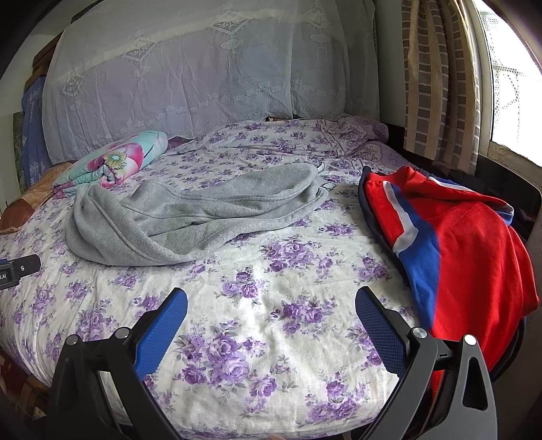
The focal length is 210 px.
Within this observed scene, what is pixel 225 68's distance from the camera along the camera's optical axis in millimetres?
667

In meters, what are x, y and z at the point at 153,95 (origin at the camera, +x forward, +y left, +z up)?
(0.693, 0.549, 0.618)

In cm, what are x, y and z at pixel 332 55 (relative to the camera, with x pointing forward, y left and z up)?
(65.0, -26.3, 77.3)

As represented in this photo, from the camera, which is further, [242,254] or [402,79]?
[402,79]

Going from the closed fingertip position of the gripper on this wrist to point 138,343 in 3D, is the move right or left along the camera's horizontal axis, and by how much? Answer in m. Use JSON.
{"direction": "left", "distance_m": 0.052}

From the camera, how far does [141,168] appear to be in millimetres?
643

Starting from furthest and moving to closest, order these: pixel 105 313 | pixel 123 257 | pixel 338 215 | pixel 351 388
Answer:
pixel 338 215 > pixel 123 257 > pixel 105 313 > pixel 351 388

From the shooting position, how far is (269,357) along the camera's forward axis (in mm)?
154

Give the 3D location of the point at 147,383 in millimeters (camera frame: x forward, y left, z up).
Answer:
(116, 108, -131)

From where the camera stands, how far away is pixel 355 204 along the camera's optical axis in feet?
1.294

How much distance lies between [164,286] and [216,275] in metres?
0.065

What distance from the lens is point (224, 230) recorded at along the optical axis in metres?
0.269

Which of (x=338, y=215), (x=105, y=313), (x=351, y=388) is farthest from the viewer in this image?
(x=338, y=215)

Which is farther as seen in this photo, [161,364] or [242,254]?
[242,254]

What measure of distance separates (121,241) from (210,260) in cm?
12.3

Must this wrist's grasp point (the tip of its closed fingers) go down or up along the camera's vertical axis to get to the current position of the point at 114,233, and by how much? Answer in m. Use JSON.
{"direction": "up", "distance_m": 0.032}

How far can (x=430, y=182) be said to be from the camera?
0.283 metres

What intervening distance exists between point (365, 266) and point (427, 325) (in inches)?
4.28

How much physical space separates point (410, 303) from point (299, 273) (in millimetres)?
137

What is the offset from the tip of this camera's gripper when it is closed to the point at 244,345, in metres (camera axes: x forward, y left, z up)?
(0.033, 0.026, -0.065)

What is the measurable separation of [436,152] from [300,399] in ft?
2.382

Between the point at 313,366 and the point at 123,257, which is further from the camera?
the point at 123,257

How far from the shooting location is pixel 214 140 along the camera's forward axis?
76.9 centimetres

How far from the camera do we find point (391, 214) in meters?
0.296

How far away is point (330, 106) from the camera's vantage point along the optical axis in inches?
30.57

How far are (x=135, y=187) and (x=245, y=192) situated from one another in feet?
1.252

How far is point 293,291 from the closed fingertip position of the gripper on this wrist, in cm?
9.6
